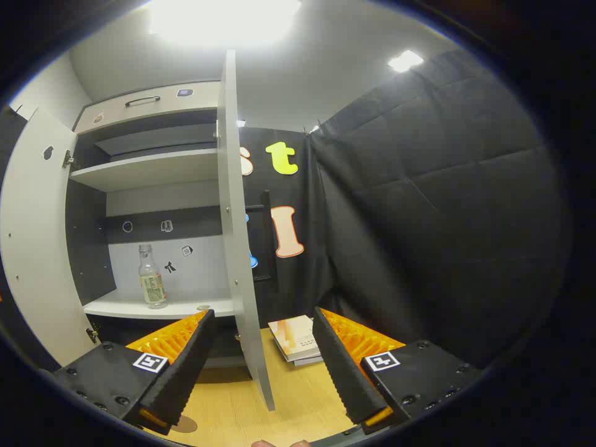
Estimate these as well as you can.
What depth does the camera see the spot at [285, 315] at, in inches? ~38.6 inches
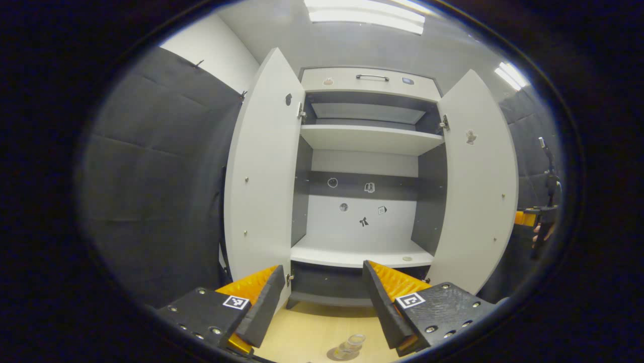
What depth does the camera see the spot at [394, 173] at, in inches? ~26.9 inches
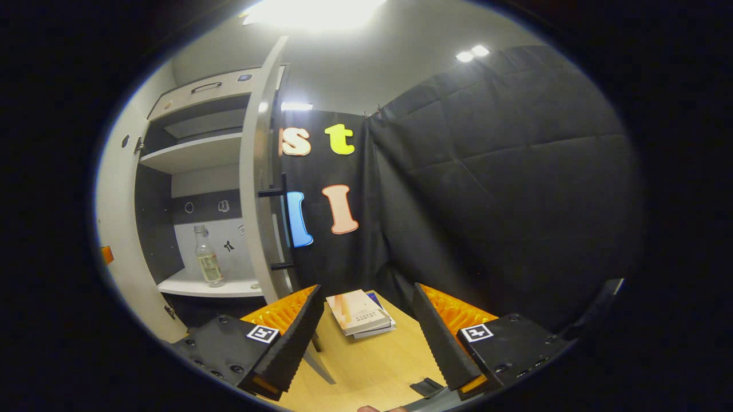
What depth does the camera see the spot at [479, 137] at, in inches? ~22.4 inches
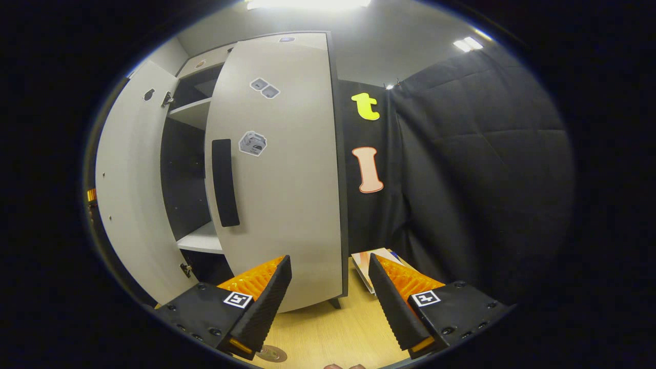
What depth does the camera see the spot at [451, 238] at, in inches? ~25.8 inches
